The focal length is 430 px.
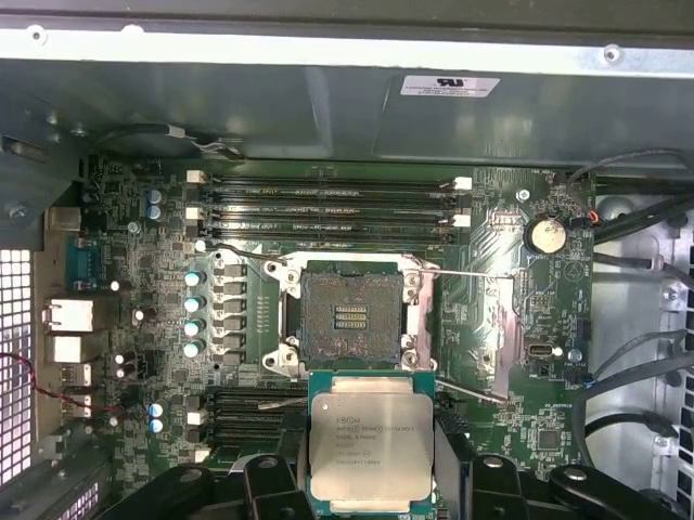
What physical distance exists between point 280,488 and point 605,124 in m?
0.18

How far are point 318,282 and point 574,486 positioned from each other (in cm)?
17.5

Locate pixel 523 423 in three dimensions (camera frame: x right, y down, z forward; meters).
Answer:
(0.107, 0.096, 0.259)

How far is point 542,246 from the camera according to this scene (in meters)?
0.25

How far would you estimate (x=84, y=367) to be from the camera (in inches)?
9.48

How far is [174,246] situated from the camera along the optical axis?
255 mm

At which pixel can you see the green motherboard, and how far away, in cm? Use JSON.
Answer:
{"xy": [510, 249], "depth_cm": 25.6}

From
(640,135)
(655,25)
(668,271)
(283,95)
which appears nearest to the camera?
(655,25)

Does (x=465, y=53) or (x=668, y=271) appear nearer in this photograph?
(x=465, y=53)

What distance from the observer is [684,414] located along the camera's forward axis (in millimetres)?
263

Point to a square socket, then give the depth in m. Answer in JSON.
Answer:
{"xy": [347, 314], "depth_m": 0.253}

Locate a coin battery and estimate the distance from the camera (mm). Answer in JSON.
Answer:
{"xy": [544, 234], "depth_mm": 249}

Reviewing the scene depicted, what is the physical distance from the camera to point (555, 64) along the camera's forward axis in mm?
105

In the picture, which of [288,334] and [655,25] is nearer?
[655,25]

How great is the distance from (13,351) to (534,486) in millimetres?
232

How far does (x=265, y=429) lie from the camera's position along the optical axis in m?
0.25

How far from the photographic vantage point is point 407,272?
0.25m

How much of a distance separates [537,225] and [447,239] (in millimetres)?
54

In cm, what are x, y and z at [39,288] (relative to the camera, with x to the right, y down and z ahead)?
(-16.1, 1.2, 22.2)

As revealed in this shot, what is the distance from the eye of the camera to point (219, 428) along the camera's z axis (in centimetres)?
25.3
